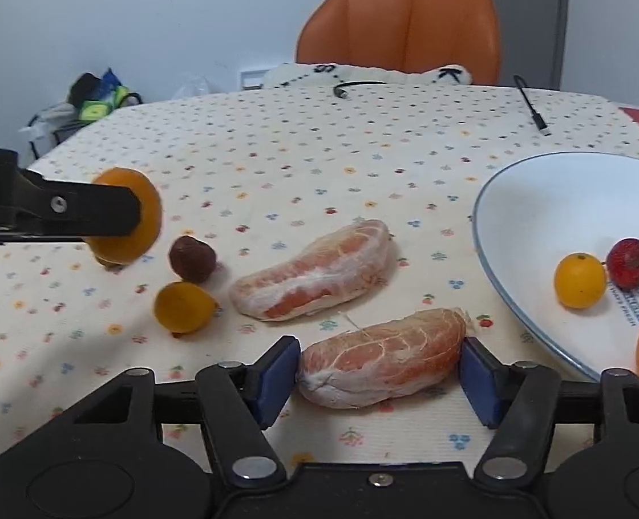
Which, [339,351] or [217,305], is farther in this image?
[217,305]

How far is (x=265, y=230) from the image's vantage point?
26.0 cm

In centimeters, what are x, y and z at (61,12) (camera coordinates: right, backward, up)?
(-132.4, -154.5, 116.2)

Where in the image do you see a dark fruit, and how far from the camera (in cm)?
[192, 258], 21.2 cm

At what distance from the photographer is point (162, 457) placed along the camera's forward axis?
0.194ft

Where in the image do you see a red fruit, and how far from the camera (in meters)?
[629, 262], 0.165 meters

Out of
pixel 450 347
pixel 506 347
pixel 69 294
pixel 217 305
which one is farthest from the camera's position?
pixel 69 294

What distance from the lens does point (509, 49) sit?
4.873 ft

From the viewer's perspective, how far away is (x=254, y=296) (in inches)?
7.54

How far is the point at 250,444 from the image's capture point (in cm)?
6.6

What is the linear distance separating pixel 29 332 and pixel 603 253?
327 millimetres

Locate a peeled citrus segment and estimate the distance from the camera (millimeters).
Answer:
(383,367), 126 millimeters

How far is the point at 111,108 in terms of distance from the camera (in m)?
1.650

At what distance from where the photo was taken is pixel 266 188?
11.71 inches

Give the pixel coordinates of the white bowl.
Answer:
[529,187]

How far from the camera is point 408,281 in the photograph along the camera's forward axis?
0.209m

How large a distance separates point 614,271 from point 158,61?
1.975m

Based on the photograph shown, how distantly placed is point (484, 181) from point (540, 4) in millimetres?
1632

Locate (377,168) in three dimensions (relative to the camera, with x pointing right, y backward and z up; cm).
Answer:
(4.3, -31.5, 6.9)

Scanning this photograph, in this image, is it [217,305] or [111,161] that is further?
[111,161]

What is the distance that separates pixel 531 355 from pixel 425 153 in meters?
0.212
